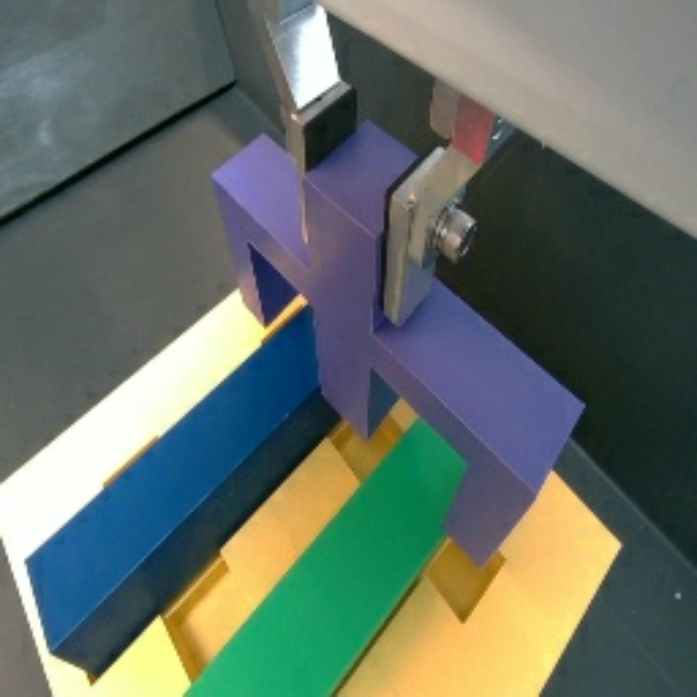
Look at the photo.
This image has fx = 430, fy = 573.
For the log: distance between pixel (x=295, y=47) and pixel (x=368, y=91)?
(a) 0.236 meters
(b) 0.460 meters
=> a
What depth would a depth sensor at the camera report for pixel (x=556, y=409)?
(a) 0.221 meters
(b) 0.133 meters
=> b
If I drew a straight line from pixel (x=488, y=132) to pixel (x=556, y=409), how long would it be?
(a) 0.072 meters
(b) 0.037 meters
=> a
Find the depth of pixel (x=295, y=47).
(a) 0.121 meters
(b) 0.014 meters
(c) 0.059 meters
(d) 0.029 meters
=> a
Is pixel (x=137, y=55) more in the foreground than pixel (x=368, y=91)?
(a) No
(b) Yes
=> a
